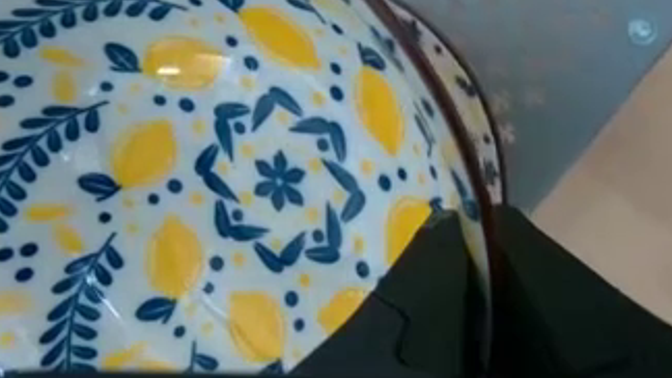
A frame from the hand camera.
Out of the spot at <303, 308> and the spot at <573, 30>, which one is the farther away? spot at <573, 30>
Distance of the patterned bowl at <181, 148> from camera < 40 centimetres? Yes
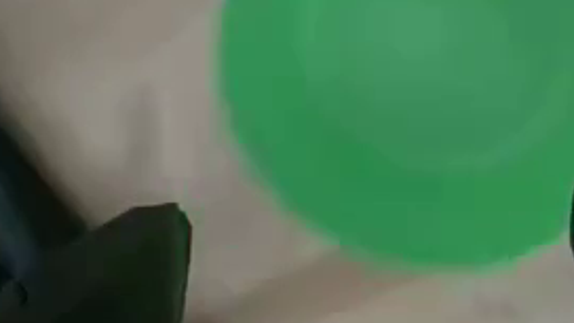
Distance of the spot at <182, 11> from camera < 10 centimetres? No
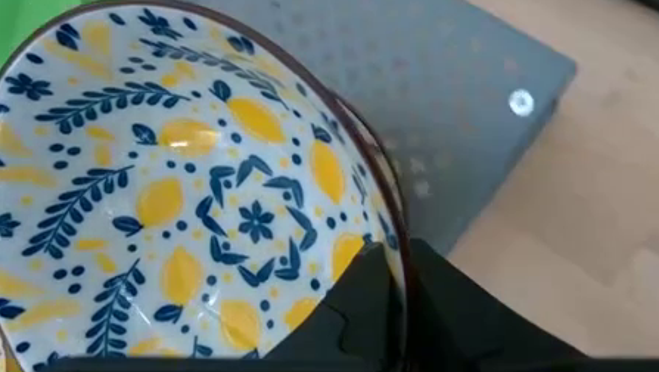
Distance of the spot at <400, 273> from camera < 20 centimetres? Yes
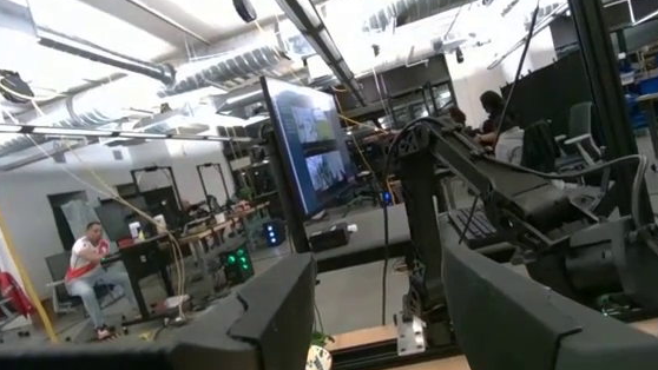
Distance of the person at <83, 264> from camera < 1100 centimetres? Yes
